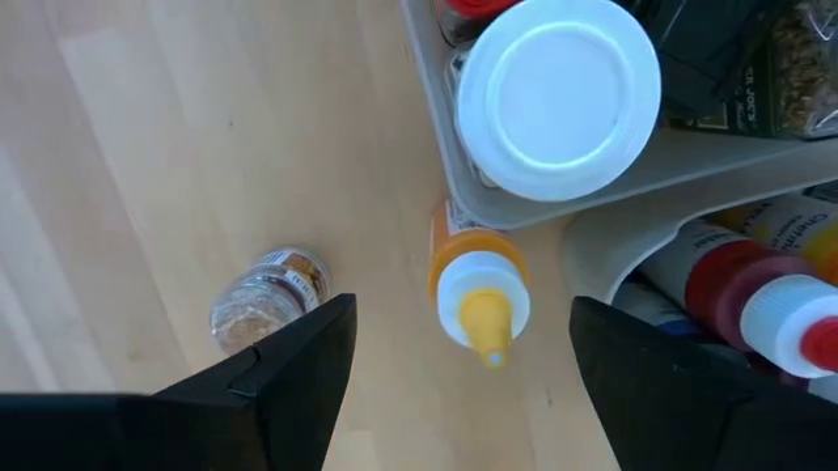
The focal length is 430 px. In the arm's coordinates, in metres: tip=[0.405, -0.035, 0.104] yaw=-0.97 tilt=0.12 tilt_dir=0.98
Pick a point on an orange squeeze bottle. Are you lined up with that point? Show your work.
Orange squeeze bottle: at (478, 283)
Going straight down, the gripper lands at: (460, 296)
Error right in the image ≈ 0.005 m
Error up in the image ≈ 0.004 m
Image right, in the arm's axes = (cos(yaw), sin(yaw)) = (cos(-0.97), sin(-0.97)) = (0.565, -0.825)
Image up, in the arm's axes = (-sin(yaw), cos(yaw)) = (0.825, 0.565)
Move = error right * image right + error up * image up = 0.005 * (0.565, -0.825) + 0.004 * (0.825, 0.565) = (0.006, -0.002) m
Target = tip + move = (0.405, -0.035) + (0.006, -0.002) = (0.411, -0.037) m
Distance to move = sqrt(0.006^2 + (-0.002)^2) = 0.006 m
Lined up (within 0.02 m)? 0.006 < 0.02, so yes
